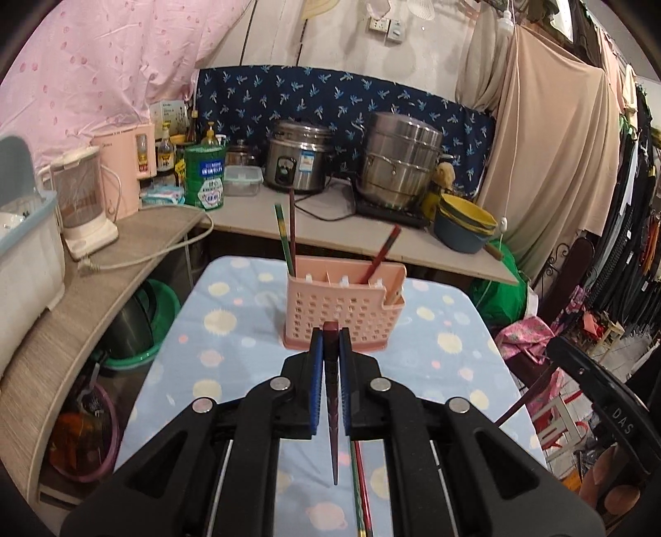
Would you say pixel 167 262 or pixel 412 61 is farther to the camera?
pixel 412 61

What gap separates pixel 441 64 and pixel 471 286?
110.5cm

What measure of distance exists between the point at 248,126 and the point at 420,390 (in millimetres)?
1216

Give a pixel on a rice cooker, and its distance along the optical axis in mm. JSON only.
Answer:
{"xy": [298, 158], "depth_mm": 816}

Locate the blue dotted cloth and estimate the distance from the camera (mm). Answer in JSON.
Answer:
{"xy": [454, 330], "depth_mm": 508}

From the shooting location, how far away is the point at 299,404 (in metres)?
0.071

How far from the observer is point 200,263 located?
81.1 centimetres

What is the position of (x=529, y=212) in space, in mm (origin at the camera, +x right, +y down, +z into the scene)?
(1049, -295, 1010)

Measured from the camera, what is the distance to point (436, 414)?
0.064m

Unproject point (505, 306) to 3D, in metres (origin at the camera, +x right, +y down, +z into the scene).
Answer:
(0.728, 0.159, 0.869)

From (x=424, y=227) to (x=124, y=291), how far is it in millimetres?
939

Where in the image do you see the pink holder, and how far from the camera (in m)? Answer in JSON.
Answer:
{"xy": [343, 307], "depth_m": 0.361}

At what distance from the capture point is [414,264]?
2.503 feet

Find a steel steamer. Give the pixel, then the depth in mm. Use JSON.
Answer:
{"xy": [399, 158], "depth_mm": 737}

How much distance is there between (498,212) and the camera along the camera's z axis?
101.8cm

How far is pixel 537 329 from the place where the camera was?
83.9cm

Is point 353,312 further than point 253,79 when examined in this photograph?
No

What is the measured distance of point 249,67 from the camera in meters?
0.828

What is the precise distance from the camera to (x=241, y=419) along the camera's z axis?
0.189 ft

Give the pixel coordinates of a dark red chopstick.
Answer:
[332,413]

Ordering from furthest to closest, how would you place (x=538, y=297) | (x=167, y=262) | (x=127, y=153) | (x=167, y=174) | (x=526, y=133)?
1. (x=538, y=297)
2. (x=526, y=133)
3. (x=167, y=174)
4. (x=167, y=262)
5. (x=127, y=153)

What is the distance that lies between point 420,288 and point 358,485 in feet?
1.616
